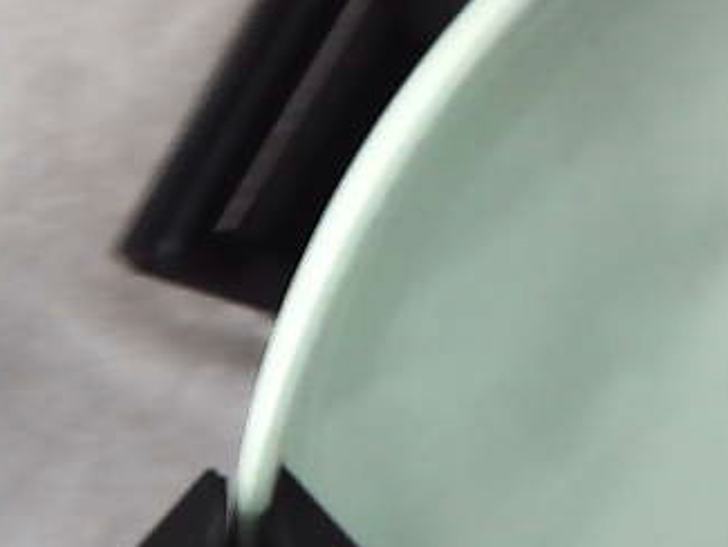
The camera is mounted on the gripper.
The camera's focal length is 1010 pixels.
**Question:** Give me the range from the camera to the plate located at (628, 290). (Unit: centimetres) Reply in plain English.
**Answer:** The plate located at (628, 290) has a depth from the camera of 15.6cm.

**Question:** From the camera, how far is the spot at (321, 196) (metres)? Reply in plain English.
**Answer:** Looking through the camera, the spot at (321, 196) is about 0.282m away.

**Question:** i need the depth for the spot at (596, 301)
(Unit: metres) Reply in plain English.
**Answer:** The spot at (596, 301) lies at roughly 0.154m from the camera.

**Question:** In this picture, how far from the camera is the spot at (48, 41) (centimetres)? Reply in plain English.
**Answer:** The spot at (48, 41) is at a depth of 39.0cm.

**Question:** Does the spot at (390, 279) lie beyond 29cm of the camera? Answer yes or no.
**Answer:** No

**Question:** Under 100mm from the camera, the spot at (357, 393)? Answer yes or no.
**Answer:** No

